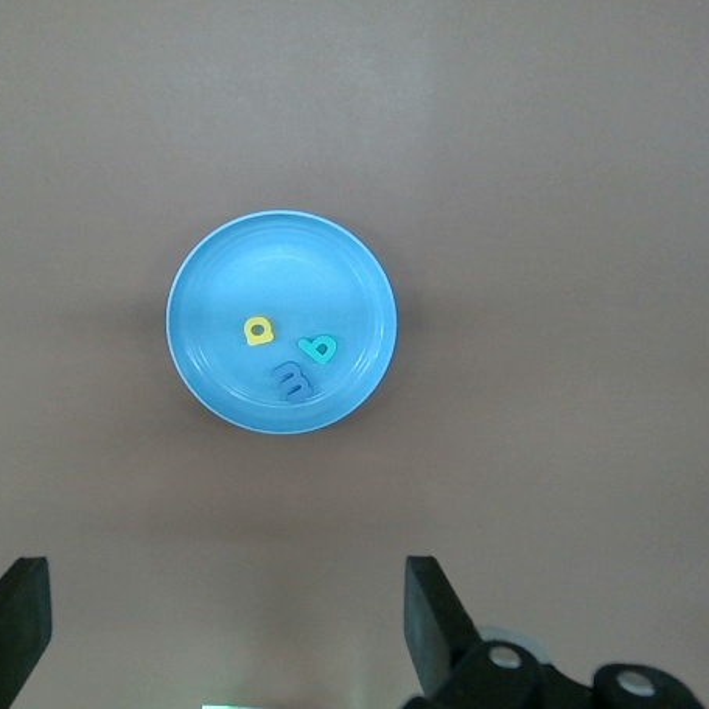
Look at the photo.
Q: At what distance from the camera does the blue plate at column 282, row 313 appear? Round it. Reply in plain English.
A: From where the picture was taken, the blue plate at column 282, row 313 is about 53 cm away.
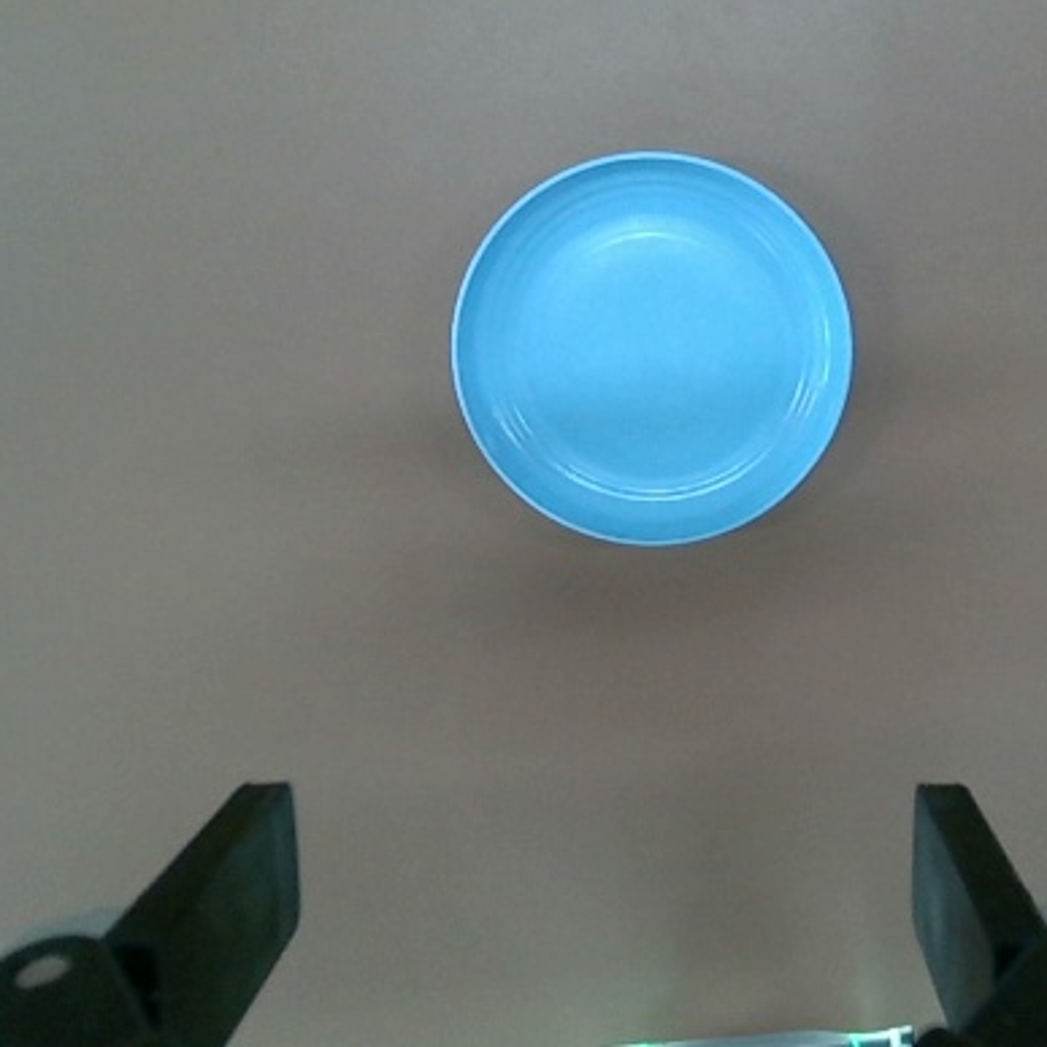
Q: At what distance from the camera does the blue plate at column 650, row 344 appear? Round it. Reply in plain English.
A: From where the picture was taken, the blue plate at column 650, row 344 is about 54 cm away.
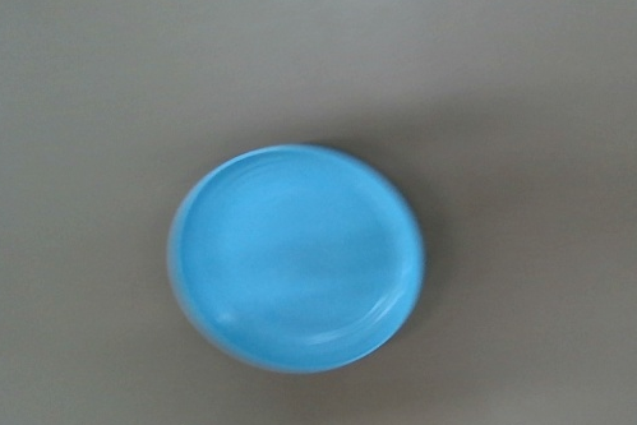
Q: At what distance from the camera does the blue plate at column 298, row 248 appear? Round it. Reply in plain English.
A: From where the picture was taken, the blue plate at column 298, row 248 is about 41 cm away.
